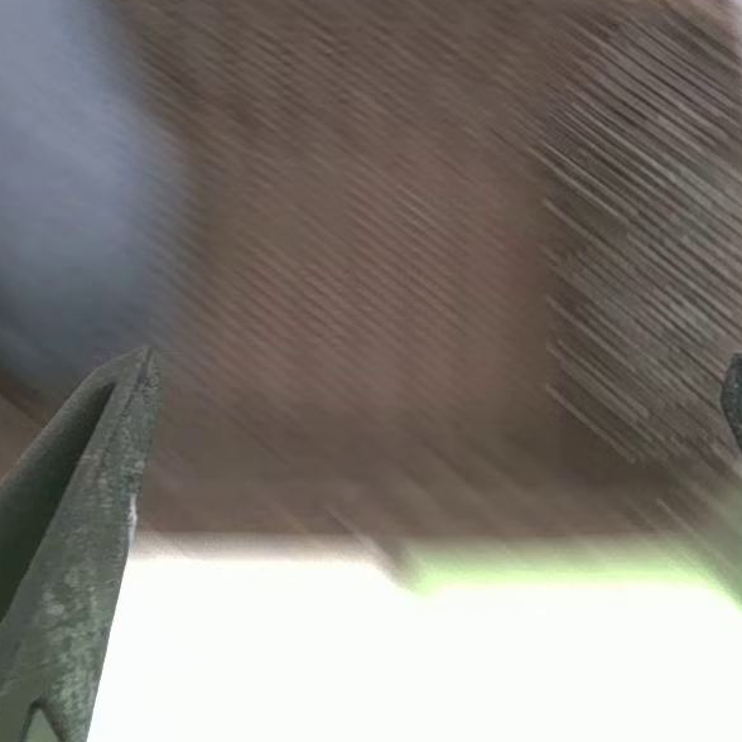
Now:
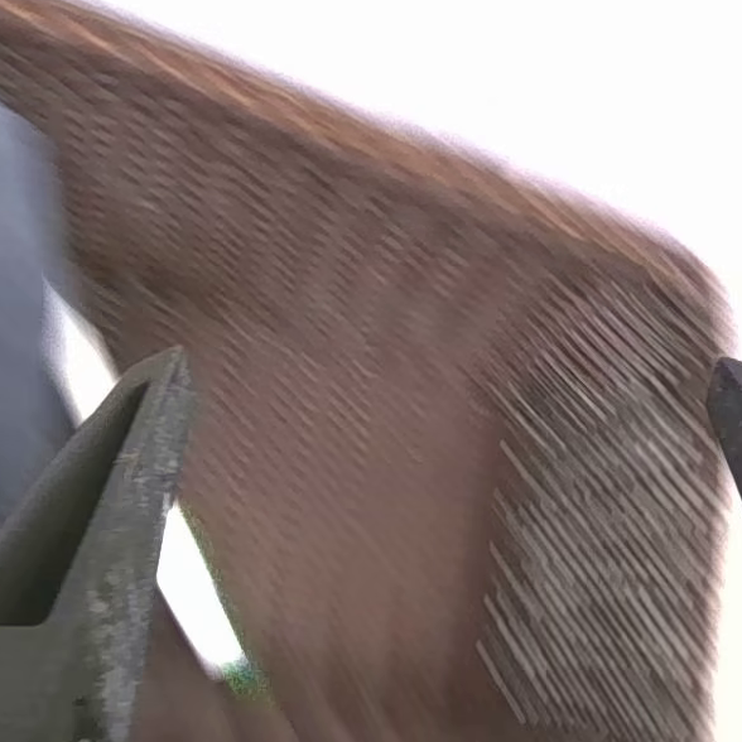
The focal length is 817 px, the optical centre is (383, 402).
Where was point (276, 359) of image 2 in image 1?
[334, 158]
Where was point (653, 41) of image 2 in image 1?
out of view
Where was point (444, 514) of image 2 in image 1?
[504, 274]
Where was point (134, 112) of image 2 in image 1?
out of view
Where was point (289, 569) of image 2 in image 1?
[377, 340]
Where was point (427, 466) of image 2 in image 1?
[483, 234]
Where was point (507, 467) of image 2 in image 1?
[556, 225]
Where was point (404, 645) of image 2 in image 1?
[484, 390]
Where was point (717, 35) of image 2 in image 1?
out of view
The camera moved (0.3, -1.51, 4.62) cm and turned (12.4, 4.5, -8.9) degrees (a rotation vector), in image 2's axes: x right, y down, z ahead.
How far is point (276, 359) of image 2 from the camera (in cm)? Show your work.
Match in image 1: (334, 158)
Lens distortion: small
With the camera's turn undone = (334, 158) rotated by (-12.4, -4.5, 8.9) degrees = (296, 331)
Shift in y = 331 - 359 = -28 px
Pixels from centre = 331 - 402 = -71 px
Depth = (focal length * move down - pixels from centre * move ahead) / shift = (817 * (-1.51) - (-71) * 4.62) / (-28) = (-1233.67 - (-328.02)) / (-28) = -905.65 / (-28) = 32.3 cm
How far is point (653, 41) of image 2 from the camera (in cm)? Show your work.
Match in image 1: out of view, so can't triangulate
Depth by eye ≈ 46.4 cm
